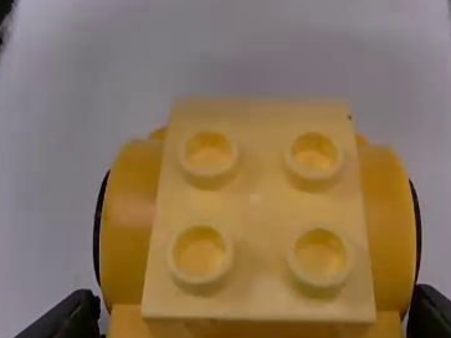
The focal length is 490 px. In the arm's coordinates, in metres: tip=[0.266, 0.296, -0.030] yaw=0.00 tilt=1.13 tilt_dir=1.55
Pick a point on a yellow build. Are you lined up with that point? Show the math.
Yellow build: pixel (257, 208)
Spot straight below the gripper: (254, 316)
Gap right in the picture ≈ -0.001 m
Gap up in the picture ≈ 0.008 m
Picture right, in the arm's axes = (cos(yaw), sin(yaw)) = (cos(0.00), sin(0.00)) = (1.000, 0.000)
Picture up, in the arm's axes = (-sin(yaw), cos(yaw)) = (0.000, 1.000)
Move = gap right × picture right + gap up × picture up = -0.001 × (1.000, 0.000) + 0.008 × (0.000, 1.000) = (-0.001, 0.008) m
Target = tip + move = (0.266, 0.296) + (-0.001, 0.008) = (0.265, 0.304) m
Length of the move = √((-0.001)² + 0.008²) = 0.008 m
Lined up (within 0.02 m)? 0.008 < 0.02, so yes
